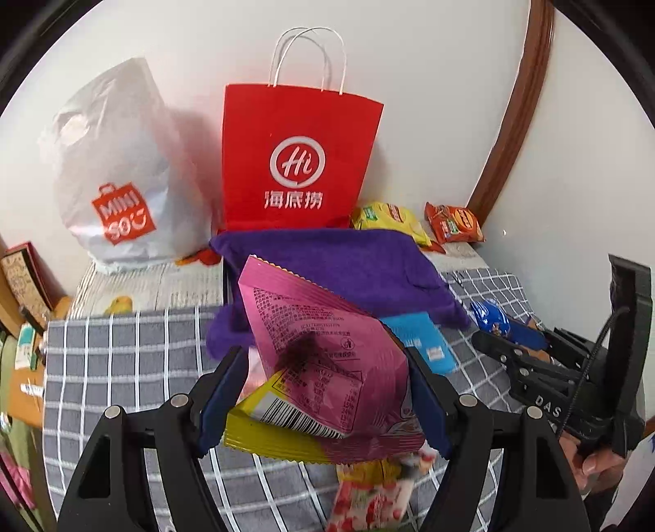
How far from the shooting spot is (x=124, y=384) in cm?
21.0

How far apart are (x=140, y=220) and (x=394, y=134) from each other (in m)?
0.495

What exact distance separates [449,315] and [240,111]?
1.384 feet

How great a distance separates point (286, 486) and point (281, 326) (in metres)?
0.193

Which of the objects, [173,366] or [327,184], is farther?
[327,184]

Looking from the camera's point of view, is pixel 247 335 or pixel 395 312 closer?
pixel 247 335

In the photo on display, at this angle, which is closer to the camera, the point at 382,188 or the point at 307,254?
the point at 307,254

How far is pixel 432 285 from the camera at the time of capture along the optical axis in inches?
15.24

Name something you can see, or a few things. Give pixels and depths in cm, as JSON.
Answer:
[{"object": "white plastic shopping bag", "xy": [119, 184], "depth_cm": 22.7}, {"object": "pink snack bag", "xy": [327, 356], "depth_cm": 9.7}, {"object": "purple towel", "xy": [348, 266], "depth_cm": 42.6}, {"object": "red paper bag", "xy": [296, 160], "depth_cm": 34.1}]

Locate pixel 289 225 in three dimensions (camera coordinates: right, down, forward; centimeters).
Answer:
(-5.8, -10.2, 42.4)

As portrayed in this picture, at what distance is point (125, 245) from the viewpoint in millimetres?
295

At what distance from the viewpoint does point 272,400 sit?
91 mm

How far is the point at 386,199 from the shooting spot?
57.3 centimetres

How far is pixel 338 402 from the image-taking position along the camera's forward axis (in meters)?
0.092

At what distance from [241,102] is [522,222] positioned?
0.719 meters

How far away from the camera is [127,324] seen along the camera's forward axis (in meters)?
0.253

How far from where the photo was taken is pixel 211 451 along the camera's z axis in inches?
7.54

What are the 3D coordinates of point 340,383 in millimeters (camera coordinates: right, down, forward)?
(7, 39, 95)
